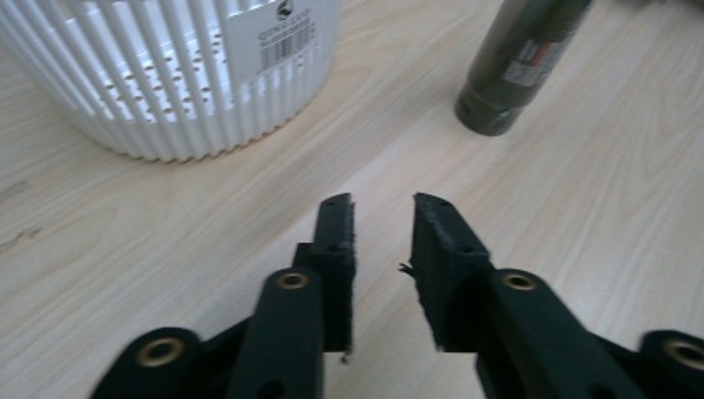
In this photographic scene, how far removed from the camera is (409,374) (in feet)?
0.46

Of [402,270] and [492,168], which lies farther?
[492,168]

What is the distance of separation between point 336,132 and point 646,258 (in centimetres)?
17.2

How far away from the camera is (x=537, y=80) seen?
0.18 meters

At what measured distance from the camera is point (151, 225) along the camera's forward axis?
0.16 m

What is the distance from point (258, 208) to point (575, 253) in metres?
0.16

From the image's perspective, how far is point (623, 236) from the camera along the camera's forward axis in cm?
18.4

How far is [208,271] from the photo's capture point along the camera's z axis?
0.15 meters

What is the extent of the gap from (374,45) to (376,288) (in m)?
0.17

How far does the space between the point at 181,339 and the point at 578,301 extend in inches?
6.65

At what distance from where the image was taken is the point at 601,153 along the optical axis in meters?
0.21

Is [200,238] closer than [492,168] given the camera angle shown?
Yes

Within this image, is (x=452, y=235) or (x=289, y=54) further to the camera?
(x=289, y=54)

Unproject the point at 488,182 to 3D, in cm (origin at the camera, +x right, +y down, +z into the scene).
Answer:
(7.3, -1.0, 19.3)

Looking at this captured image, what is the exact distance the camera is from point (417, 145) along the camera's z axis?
0.659 ft

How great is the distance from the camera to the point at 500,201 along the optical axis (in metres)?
0.19

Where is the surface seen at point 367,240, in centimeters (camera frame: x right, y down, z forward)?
(0.7, 1.9, 16.7)
